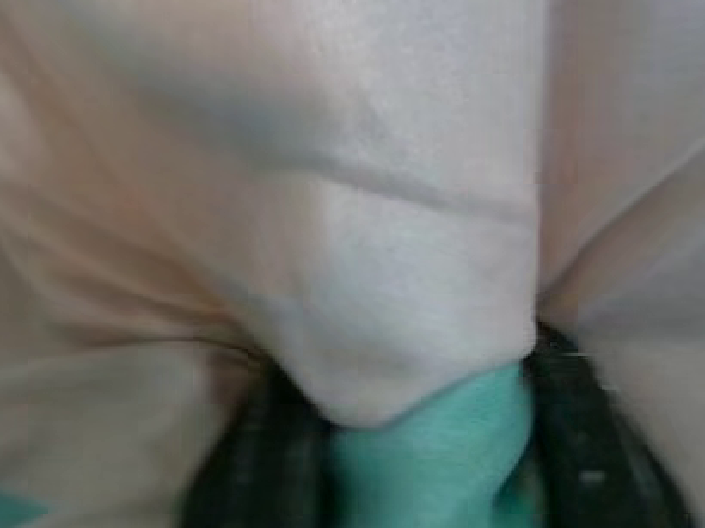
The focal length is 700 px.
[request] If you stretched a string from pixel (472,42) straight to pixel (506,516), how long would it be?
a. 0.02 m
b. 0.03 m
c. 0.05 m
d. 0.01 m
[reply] c
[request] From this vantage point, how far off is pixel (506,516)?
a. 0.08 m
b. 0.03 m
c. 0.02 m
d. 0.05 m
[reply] a
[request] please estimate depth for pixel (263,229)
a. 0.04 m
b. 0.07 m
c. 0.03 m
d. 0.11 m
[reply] b
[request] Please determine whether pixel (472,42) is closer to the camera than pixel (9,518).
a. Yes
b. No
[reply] a
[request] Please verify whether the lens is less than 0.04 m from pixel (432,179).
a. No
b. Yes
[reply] a
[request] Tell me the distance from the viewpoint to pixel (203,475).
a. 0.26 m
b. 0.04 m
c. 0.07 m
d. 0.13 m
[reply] c
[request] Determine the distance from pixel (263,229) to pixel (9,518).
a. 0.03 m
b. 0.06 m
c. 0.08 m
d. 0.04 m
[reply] b
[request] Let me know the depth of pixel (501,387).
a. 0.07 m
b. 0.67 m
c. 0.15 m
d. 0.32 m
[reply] a
